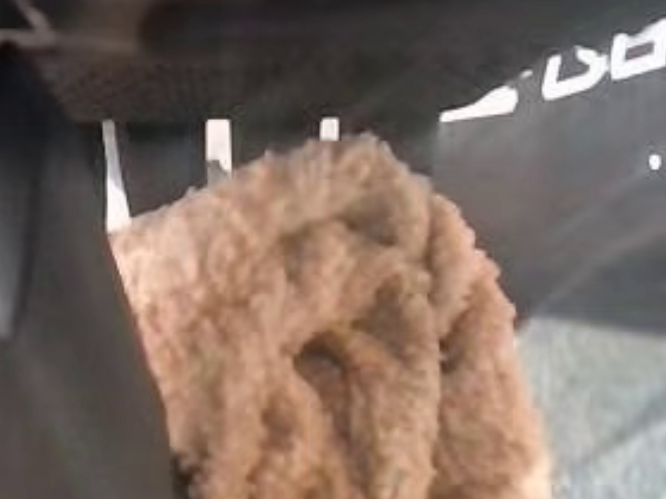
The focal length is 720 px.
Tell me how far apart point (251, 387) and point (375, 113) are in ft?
0.104

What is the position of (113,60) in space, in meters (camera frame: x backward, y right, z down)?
(-0.062, -0.019, -0.017)

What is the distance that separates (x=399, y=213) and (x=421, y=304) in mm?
11

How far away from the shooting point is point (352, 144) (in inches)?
3.20

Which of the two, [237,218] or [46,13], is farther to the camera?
[237,218]

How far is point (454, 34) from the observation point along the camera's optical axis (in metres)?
0.067

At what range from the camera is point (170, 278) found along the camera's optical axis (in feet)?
0.257

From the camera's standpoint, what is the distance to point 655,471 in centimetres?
47.8

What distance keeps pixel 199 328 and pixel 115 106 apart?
2.5 cm

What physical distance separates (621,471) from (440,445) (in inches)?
17.58

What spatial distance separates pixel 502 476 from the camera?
0.310ft

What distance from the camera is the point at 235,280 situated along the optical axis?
0.079 metres

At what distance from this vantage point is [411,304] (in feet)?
0.278

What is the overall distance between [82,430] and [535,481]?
0.210ft

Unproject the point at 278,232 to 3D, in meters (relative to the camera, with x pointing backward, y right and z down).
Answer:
(-0.081, -0.006, -0.002)

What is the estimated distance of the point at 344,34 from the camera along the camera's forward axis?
0.214 ft

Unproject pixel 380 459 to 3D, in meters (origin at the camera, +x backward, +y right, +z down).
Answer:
(-0.080, 0.005, 0.024)

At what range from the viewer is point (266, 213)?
8.1 centimetres
